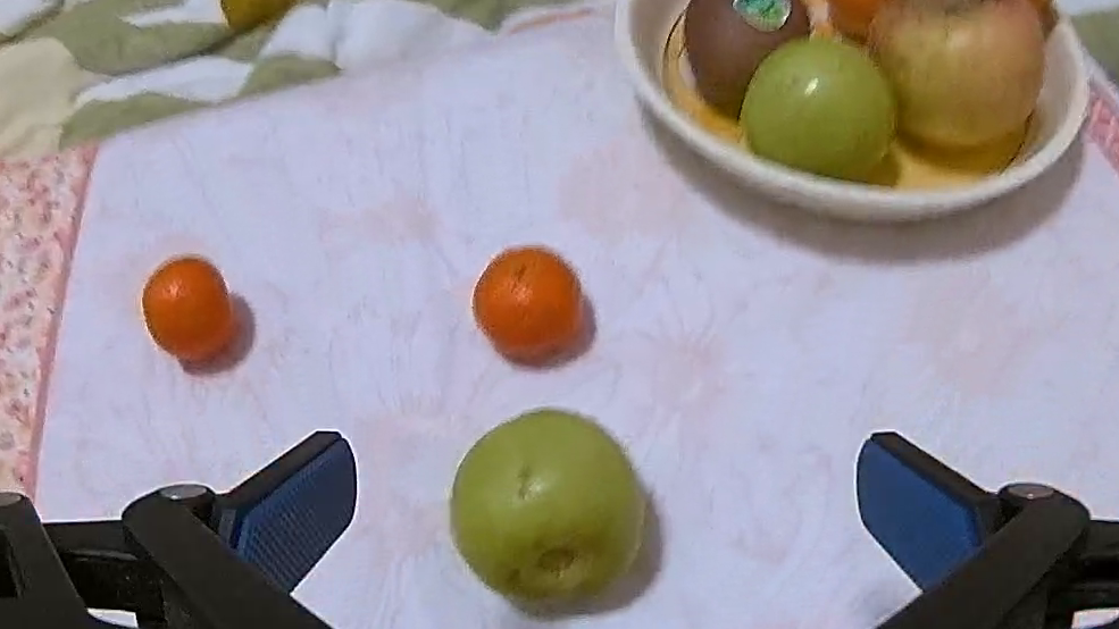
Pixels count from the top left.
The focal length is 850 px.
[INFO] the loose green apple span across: 0.054 m.
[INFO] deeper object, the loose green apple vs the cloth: The cloth.
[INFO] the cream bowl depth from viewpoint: 0.275 m.
